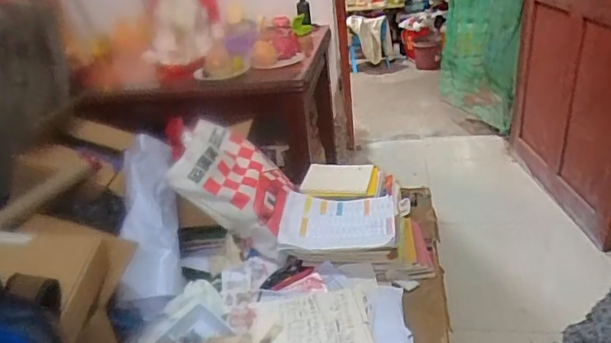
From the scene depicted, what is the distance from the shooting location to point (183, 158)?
1391mm

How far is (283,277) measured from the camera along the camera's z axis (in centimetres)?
127.4

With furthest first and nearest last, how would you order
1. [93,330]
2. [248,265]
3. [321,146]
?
1. [321,146]
2. [248,265]
3. [93,330]

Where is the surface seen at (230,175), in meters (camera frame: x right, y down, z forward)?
(-0.211, 0.012, 1.375)

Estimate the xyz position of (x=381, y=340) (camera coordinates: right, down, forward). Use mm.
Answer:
(166, 372, 1071)

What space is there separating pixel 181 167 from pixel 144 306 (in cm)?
37.9

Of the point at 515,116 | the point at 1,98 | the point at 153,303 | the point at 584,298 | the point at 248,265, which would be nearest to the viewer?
the point at 153,303

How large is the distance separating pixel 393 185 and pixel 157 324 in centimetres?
81.9

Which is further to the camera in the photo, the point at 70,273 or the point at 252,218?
the point at 252,218

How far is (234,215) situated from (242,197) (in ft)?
0.178

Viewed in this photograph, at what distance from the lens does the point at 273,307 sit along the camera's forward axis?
1.184 m

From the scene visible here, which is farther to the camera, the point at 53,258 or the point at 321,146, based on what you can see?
the point at 321,146

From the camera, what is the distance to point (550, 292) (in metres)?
1.936

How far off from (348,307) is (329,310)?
4.6 centimetres

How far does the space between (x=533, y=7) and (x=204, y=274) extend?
74.50 inches

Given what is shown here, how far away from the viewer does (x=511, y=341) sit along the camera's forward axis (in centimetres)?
154.8

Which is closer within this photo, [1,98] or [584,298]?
[1,98]

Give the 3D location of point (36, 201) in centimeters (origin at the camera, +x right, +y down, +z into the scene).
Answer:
(-73.7, 8.2, 133.7)

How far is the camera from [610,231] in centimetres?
187.7

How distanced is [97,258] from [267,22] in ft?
6.104

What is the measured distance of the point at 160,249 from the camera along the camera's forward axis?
1287 millimetres

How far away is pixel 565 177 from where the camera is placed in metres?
2.157

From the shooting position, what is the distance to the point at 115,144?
5.640 ft
